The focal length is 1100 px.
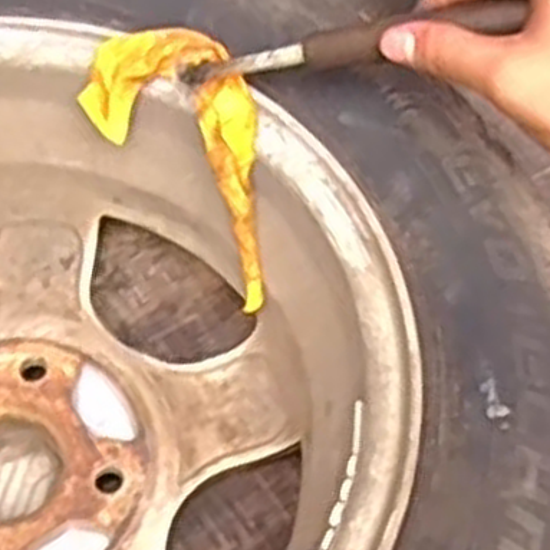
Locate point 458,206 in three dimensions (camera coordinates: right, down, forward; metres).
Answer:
(0.080, -0.030, 0.472)

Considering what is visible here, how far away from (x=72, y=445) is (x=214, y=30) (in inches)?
8.35

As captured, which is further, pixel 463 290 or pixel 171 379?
pixel 171 379

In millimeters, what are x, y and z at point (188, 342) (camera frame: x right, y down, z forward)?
(-48, 37, 620)

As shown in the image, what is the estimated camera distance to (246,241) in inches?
20.81

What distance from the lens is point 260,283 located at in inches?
21.12

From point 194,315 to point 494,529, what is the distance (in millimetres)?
268

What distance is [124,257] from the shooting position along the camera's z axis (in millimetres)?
644

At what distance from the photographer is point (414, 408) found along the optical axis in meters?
0.44

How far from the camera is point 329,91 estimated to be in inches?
19.97

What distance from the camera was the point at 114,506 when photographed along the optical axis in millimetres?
526

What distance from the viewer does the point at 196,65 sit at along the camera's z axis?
50.8 centimetres

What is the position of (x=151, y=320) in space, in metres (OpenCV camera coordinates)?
(-0.069, 0.025, 0.624)

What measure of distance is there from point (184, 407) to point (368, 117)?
6.99 inches

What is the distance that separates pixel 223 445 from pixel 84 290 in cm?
11.7

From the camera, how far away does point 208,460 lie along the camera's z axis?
1.817 ft

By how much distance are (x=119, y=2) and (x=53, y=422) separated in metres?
0.21

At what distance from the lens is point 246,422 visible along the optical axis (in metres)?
0.56

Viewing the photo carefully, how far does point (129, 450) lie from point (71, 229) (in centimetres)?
13.1
